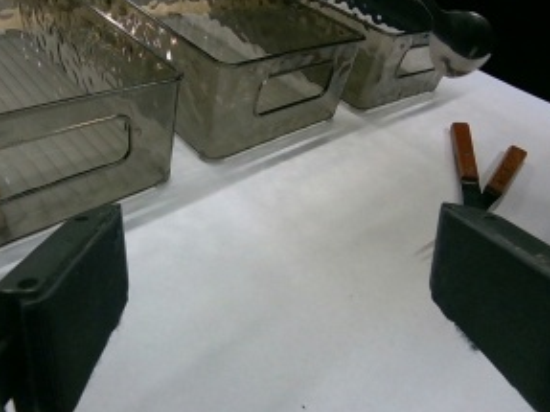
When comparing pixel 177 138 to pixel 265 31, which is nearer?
pixel 177 138

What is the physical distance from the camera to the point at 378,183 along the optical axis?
327 mm

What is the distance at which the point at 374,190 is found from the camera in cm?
31.9

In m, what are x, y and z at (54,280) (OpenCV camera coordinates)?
(-0.034, 0.012, 0.062)

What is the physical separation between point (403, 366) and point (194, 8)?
0.440 meters

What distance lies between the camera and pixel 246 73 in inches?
10.25

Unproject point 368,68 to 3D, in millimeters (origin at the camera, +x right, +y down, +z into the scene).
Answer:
(84, -125, 379)

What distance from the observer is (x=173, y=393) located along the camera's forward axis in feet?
0.575

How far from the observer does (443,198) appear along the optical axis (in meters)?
0.332

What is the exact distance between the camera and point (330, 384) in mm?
197

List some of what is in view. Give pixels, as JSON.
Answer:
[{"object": "spoon bowl", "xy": [460, 33]}]

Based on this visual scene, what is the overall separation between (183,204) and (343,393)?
0.463ft

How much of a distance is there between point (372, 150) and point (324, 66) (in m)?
0.085

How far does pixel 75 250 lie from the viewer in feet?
0.227

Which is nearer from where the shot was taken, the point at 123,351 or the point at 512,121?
the point at 123,351

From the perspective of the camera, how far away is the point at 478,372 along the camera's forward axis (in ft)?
0.727

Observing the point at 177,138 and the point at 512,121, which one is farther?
the point at 512,121

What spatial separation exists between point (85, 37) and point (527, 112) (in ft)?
1.591
